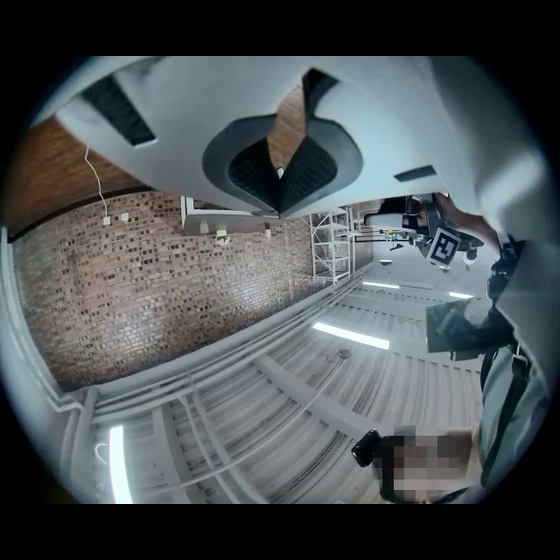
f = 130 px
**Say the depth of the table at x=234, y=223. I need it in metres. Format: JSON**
{"answer_m": 1.30}

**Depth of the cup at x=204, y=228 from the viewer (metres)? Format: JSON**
{"answer_m": 1.10}

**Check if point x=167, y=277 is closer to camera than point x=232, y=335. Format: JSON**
{"answer": true}

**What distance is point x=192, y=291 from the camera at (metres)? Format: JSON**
{"answer_m": 1.61}

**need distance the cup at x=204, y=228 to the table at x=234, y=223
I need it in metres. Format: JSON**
{"answer_m": 0.33}

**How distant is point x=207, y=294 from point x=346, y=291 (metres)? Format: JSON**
{"answer_m": 3.89}

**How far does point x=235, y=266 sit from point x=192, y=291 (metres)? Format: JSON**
{"answer_m": 0.73}

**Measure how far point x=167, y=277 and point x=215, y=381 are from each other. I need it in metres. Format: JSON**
{"answer_m": 1.68}

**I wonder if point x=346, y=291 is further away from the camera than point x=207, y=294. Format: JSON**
{"answer": true}

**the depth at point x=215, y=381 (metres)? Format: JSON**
{"answer_m": 1.65}

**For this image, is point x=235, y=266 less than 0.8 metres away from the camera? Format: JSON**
{"answer": false}

